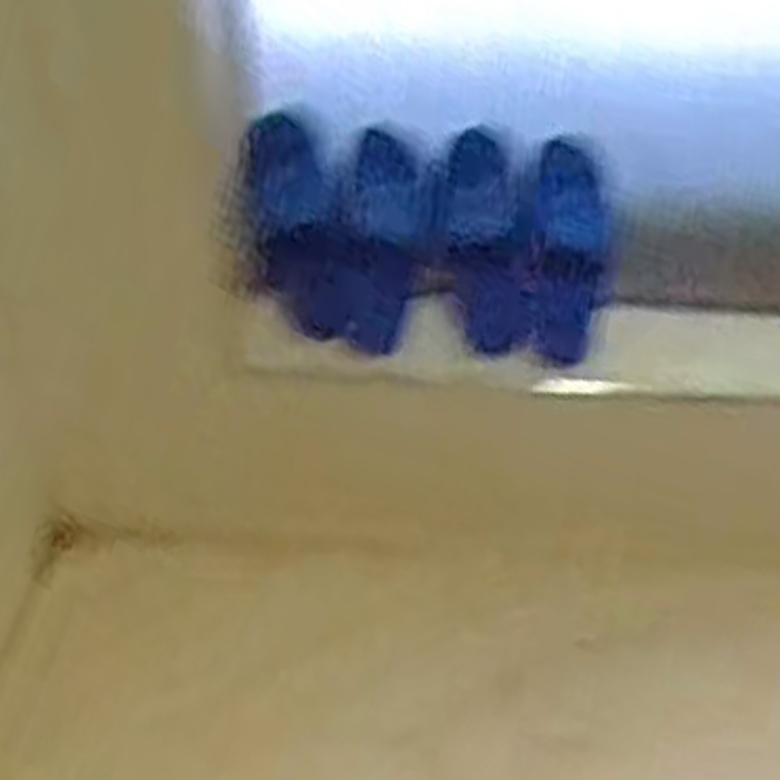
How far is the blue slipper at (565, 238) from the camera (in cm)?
142.1
